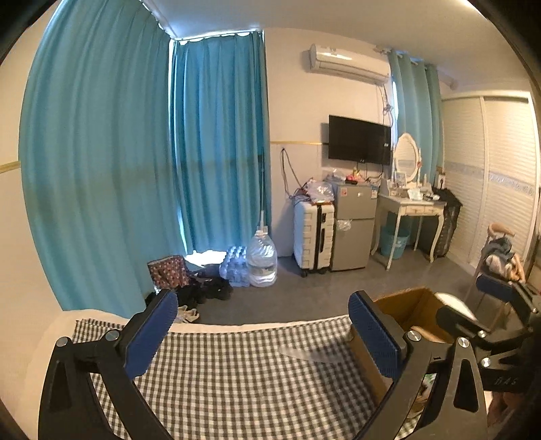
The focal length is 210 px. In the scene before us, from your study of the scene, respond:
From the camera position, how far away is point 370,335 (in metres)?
0.081

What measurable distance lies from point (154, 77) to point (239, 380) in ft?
6.684

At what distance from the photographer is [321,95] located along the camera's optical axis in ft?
5.439

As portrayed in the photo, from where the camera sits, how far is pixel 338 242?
5.689 ft

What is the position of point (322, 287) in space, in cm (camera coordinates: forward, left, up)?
(165.1, -49.6, -46.6)

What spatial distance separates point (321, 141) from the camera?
1819 mm

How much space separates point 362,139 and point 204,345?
2086 mm

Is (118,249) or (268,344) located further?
(118,249)

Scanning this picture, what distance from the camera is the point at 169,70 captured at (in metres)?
1.421

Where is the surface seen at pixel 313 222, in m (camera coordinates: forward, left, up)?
(1.648, -0.413, 0.076)

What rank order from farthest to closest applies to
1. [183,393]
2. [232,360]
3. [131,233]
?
[131,233] → [232,360] → [183,393]

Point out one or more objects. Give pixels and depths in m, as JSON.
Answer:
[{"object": "cloth", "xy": [236, 382], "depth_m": 0.379}]

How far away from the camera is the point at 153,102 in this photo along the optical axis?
4.295 ft

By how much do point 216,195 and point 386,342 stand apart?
2.061 metres

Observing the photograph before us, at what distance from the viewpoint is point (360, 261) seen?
6.039 feet

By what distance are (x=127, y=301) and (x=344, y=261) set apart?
5.801 ft

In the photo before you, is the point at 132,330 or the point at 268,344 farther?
the point at 268,344

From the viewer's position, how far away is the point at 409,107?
158.4 cm
